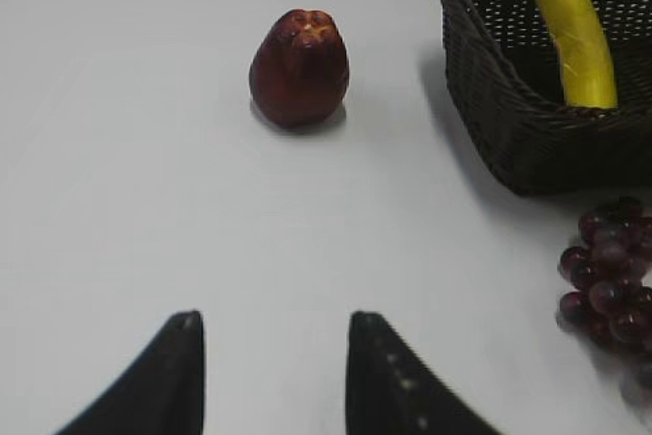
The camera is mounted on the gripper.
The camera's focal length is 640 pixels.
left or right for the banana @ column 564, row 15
Right.

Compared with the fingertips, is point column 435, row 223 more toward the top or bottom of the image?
Top.

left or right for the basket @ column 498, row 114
Right.

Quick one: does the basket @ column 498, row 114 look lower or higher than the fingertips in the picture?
Higher.

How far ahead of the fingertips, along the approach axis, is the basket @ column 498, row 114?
~0.289 m.

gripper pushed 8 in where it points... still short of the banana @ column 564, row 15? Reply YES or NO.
YES.

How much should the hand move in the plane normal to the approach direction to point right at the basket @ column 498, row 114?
Right by 0.141 m / down by 0.026 m.

